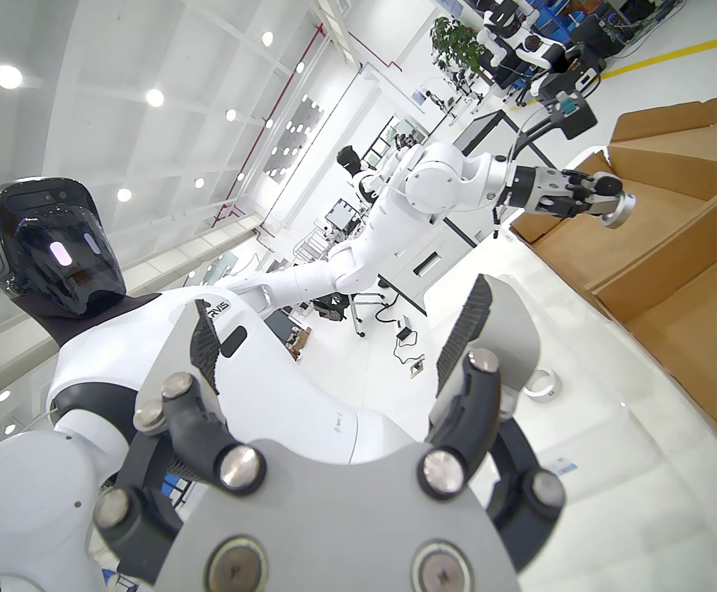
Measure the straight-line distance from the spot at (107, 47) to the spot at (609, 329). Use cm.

~435.1 cm

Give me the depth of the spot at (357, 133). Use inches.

214.1 in or so.

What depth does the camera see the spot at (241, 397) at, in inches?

Its depth is about 15.0 in.

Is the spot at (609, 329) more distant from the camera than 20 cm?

yes

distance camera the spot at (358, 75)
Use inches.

Its depth is about 198.6 in.

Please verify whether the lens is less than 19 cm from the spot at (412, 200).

no

